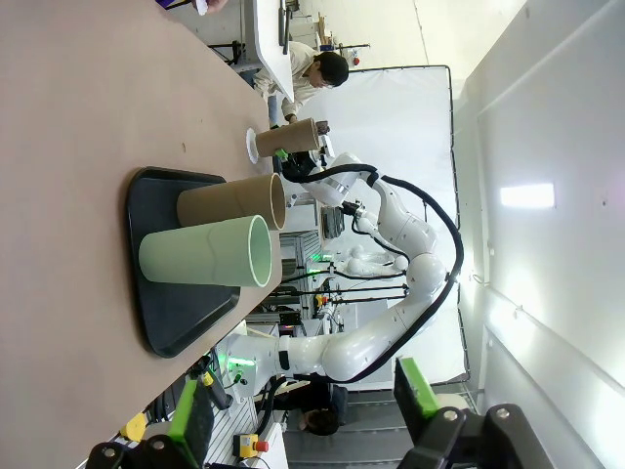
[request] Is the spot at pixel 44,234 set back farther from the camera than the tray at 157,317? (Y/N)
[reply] N.
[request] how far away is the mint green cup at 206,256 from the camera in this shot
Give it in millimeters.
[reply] 392 millimeters.
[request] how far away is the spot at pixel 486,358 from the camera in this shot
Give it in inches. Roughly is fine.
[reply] 144 inches.
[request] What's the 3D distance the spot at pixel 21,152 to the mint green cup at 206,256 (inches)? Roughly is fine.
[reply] 9 inches.
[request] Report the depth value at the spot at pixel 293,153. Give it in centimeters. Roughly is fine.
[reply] 98 centimeters.
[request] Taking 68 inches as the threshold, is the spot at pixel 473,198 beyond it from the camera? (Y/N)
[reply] Y.
